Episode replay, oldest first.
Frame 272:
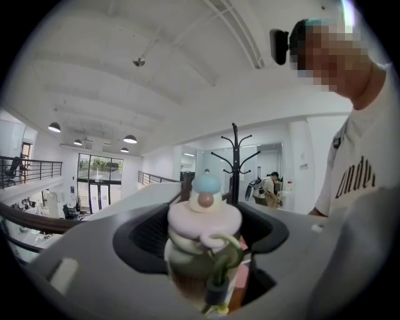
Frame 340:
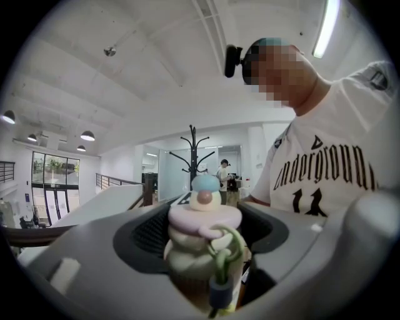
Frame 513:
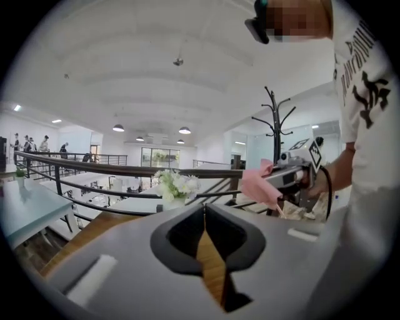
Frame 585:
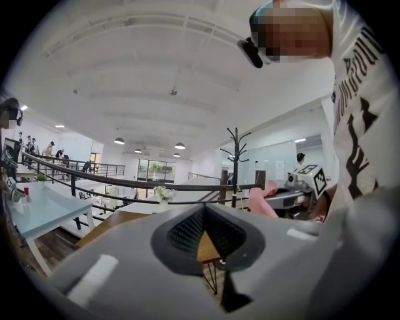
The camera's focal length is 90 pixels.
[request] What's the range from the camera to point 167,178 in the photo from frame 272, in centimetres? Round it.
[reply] 354
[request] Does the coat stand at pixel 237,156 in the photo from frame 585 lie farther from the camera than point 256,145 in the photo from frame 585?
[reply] No.
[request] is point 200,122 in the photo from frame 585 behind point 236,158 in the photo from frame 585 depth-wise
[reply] Yes.
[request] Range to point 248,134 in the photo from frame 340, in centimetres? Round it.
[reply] 300
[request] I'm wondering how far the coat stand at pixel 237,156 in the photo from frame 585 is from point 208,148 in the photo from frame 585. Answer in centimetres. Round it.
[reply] 316
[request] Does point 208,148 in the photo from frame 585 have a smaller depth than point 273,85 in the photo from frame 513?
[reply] No.
